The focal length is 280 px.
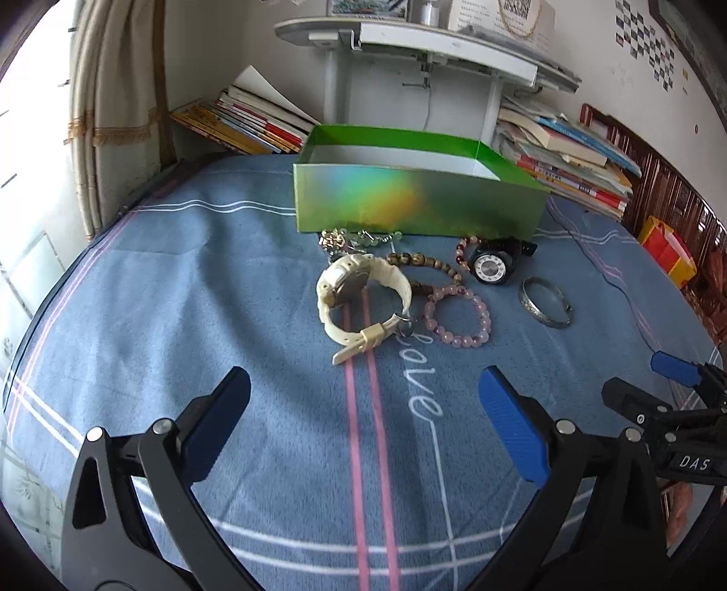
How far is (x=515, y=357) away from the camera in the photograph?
179 millimetres

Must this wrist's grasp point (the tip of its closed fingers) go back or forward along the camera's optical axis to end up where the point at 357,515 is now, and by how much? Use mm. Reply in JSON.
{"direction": "back", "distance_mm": 27}

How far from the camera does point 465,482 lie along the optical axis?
117 millimetres

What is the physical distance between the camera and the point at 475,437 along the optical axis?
13.6 cm

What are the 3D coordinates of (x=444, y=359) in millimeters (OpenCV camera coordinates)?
(54, 47, 177)

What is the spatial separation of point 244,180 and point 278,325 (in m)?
0.287

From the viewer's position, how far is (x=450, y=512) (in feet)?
0.342

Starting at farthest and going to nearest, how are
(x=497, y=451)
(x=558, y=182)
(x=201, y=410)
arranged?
(x=558, y=182)
(x=497, y=451)
(x=201, y=410)

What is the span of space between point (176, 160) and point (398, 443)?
57.2 centimetres

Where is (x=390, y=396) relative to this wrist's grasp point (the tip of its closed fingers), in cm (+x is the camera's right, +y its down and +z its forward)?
(1.6, 2.9, 2.5)

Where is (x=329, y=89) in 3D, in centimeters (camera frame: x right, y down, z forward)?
(-6.5, -38.7, 44.3)

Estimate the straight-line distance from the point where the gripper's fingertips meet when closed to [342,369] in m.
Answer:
0.042

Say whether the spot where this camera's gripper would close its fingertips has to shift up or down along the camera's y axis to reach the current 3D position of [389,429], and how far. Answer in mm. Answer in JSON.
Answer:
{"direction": "down", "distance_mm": 43}

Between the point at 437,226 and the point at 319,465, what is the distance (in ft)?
0.794

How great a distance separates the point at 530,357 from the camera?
179 mm

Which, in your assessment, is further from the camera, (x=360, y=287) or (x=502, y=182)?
(x=502, y=182)

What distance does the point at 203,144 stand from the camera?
453 mm

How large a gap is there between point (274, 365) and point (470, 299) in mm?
158

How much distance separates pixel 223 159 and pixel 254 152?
0.063m

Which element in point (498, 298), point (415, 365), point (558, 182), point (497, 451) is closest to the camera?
point (497, 451)

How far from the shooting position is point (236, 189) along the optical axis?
345 mm

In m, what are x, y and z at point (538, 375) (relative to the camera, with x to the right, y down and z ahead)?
(0.127, 0.063, 0.167)

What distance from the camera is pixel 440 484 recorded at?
11.6 centimetres

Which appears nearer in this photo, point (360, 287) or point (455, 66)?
point (360, 287)

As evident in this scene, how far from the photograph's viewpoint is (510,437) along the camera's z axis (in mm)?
75

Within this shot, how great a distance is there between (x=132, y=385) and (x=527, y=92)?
2.557 feet
